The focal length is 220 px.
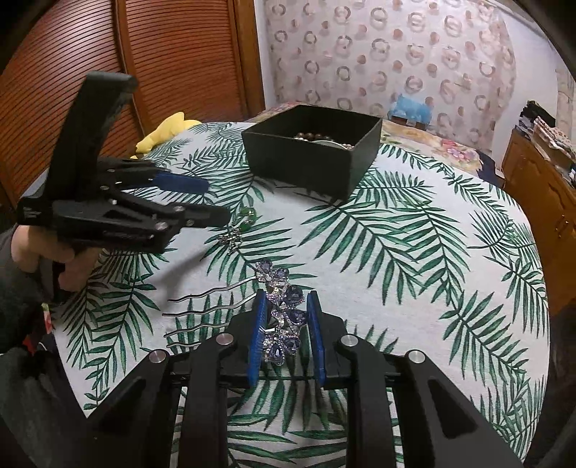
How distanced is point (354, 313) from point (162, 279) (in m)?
0.159

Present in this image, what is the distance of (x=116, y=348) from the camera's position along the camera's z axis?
127 mm

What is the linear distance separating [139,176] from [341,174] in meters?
0.187

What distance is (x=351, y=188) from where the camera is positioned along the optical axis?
0.209m

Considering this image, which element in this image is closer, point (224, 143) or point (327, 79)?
point (224, 143)

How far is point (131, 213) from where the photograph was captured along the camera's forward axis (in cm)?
11.1

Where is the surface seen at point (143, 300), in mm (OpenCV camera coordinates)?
(-123, 50, 158)

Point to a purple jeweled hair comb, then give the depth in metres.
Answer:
[284, 313], 0.119 metres

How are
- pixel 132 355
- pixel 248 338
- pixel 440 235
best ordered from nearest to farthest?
pixel 248 338, pixel 132 355, pixel 440 235

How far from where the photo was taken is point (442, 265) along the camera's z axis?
15.4cm

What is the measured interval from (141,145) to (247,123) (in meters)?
0.451

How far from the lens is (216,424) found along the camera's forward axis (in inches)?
1.58

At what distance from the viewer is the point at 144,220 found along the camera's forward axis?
4.40 inches

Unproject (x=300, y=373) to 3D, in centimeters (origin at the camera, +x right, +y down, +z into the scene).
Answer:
(0.8, 7.9, 11.7)

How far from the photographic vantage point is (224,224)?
180mm

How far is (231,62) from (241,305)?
4.680ft

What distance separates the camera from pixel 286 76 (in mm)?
1797

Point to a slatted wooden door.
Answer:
(108,65)

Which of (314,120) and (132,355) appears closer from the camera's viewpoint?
(132,355)
